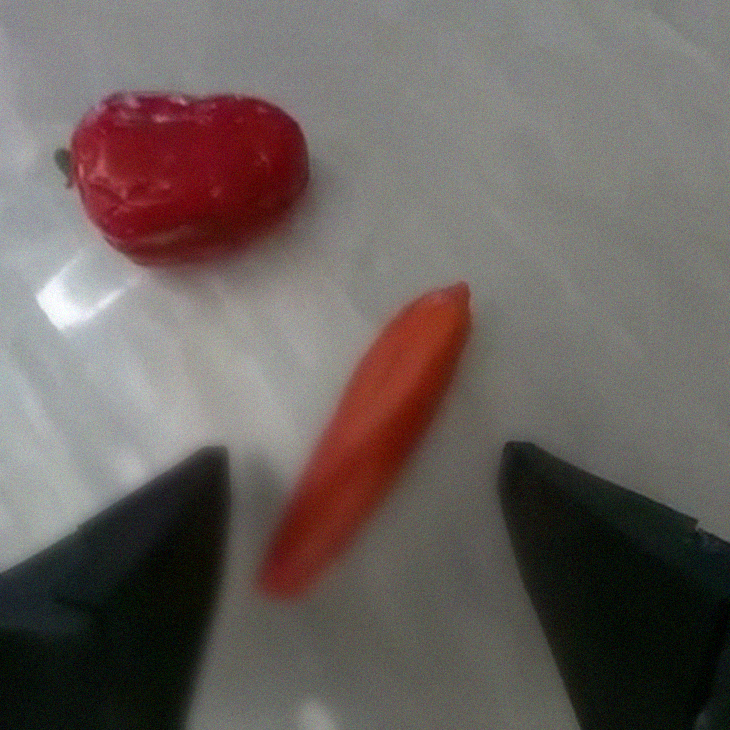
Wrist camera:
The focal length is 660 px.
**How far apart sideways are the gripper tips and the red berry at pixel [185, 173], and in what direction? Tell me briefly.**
Maybe 30 millimeters left.

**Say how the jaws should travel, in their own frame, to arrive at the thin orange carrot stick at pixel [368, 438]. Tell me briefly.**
1 millimeter left, 10 millimeters up and 2 millimeters back, gripper frame.

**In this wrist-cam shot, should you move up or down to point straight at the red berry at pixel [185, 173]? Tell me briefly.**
Nudge it up.

